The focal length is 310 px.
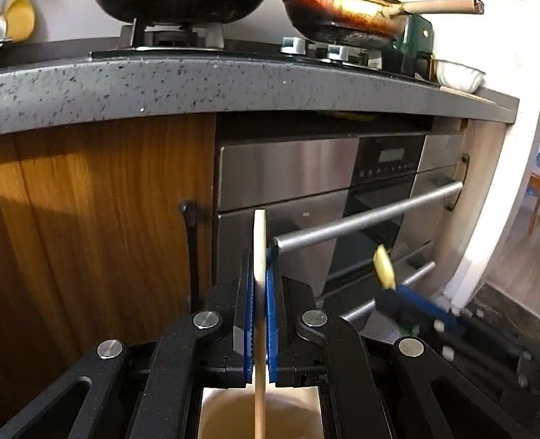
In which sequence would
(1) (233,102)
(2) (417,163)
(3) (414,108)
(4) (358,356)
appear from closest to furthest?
(4) (358,356) < (1) (233,102) < (3) (414,108) < (2) (417,163)

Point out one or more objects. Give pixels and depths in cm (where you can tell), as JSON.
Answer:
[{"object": "speckled grey counter", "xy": [161, 86], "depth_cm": 20.6}, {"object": "thin wooden utensil", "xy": [259, 353]}, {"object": "frying pan", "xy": [342, 15], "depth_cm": 51.9}]

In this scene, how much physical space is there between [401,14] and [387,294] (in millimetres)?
589

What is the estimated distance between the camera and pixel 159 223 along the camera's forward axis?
293 mm

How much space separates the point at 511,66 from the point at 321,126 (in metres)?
0.895

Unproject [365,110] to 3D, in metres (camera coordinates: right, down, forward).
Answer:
(0.112, -0.124, 0.332)

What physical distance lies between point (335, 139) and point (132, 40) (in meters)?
0.330

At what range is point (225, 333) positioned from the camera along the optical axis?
0.082m

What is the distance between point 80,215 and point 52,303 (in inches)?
4.52

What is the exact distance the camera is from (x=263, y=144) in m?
0.316

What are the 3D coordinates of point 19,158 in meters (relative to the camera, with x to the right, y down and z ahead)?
(-0.203, -0.043, 0.188)

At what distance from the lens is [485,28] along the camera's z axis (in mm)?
732

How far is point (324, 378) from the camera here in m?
0.073

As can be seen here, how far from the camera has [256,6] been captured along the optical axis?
0.455 metres

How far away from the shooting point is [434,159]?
1.790 feet

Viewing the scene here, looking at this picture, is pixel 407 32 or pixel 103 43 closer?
pixel 103 43

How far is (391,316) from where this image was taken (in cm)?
17.7

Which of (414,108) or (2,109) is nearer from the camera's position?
(2,109)
